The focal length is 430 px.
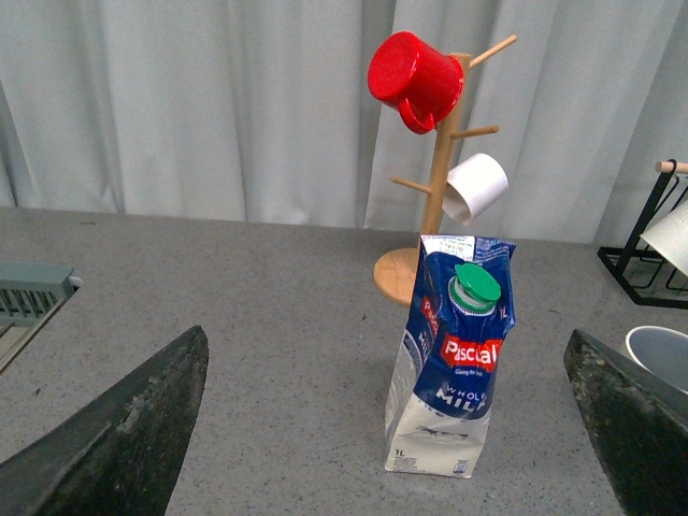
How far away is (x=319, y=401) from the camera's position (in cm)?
41.9

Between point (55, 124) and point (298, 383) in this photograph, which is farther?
point (55, 124)

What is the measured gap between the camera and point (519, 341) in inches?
20.08

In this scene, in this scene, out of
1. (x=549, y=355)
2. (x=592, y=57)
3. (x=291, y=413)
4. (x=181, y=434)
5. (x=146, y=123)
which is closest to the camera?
(x=181, y=434)

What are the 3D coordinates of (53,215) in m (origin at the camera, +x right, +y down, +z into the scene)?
(-0.476, -0.081, 0.699)

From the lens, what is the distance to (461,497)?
13.77 inches

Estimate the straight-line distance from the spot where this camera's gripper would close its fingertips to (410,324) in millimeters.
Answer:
252

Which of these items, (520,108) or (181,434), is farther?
(520,108)

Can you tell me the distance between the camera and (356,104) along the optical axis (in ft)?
1.979

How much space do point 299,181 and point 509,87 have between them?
32.7 cm

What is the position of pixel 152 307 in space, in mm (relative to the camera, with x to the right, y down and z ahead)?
(-233, 53, 523)

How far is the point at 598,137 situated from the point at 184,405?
0.701 metres

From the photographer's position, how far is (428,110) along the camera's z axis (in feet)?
1.386

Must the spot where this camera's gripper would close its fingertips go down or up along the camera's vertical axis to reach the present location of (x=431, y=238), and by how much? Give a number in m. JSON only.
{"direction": "up", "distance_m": 0.037}

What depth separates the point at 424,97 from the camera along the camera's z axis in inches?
16.12

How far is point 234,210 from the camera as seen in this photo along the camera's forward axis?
70.4cm

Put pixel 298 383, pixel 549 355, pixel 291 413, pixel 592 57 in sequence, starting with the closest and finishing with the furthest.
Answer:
1. pixel 291 413
2. pixel 298 383
3. pixel 549 355
4. pixel 592 57

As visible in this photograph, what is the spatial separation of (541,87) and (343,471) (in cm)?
55.0

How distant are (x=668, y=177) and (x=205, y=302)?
59.6cm

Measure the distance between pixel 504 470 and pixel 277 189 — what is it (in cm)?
50.0

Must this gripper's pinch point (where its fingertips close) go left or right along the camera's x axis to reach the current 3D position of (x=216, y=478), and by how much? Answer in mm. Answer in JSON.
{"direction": "left", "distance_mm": 114}

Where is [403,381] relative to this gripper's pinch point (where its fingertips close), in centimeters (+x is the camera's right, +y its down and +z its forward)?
(4.2, 8.1, 26.6)

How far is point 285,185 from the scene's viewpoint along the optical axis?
683 mm

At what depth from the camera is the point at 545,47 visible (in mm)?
550

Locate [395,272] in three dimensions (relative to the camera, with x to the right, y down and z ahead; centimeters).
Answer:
(7.2, 1.1, 59.4)

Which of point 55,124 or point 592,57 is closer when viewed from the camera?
point 592,57

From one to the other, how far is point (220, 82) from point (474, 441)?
1.786ft
